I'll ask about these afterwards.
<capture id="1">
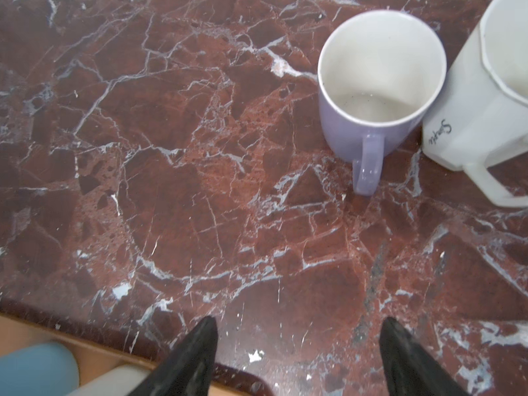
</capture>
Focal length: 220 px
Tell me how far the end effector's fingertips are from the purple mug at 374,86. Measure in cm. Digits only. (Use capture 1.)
21.6

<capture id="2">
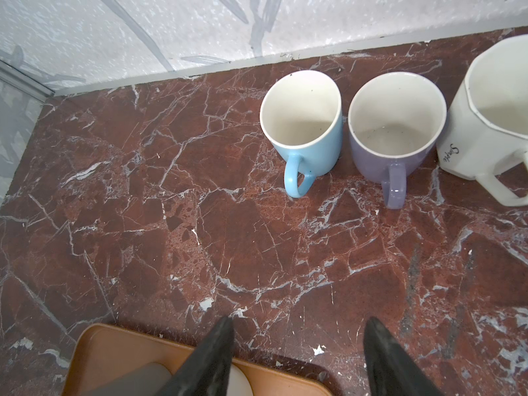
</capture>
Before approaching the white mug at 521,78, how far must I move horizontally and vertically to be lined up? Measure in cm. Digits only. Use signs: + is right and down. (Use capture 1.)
(+17.9, -8.9)

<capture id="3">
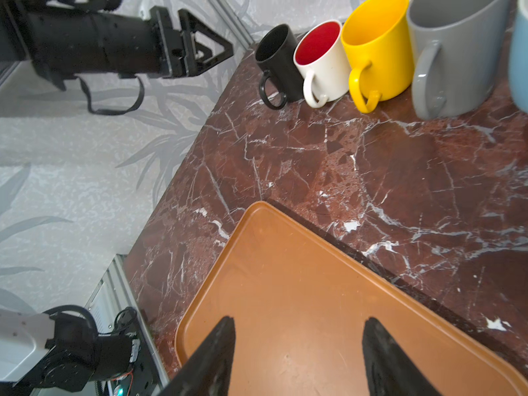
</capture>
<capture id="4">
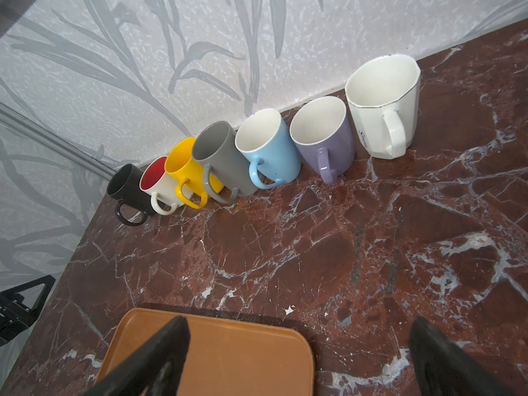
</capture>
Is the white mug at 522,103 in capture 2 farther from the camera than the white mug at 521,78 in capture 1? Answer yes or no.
yes

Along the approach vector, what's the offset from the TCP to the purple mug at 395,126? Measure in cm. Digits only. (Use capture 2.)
23.0

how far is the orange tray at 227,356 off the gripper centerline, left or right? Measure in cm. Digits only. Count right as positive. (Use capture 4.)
-9.0

